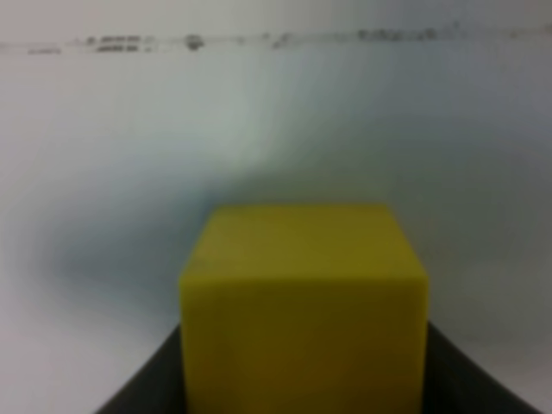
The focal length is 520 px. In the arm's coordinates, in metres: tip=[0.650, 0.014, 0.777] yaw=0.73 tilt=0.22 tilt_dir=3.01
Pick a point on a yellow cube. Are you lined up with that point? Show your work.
Yellow cube: at (302, 310)
Going straight down, the gripper lands at: (288, 338)
Error right in the picture ≈ 0.005 m
Error up in the picture ≈ 0.019 m
Picture right, in the arm's axes = (cos(yaw), sin(yaw)) = (cos(0.73), sin(0.73)) = (0.745, 0.667)
Picture up, in the arm's axes = (-sin(yaw), cos(yaw)) = (-0.667, 0.745)
Move = error right × picture right + error up × picture up = 0.005 × (0.745, 0.667) + 0.019 × (-0.667, 0.745) = (-0.009, 0.017) m
Goal = tip + move = (0.650, 0.014) + (-0.009, 0.017) = (0.641, 0.031) m
Length of the move = √((-0.009)² + 0.017²) = 0.019 m
Lined up (within 0.02 m)? 0.019 < 0.02, so yes
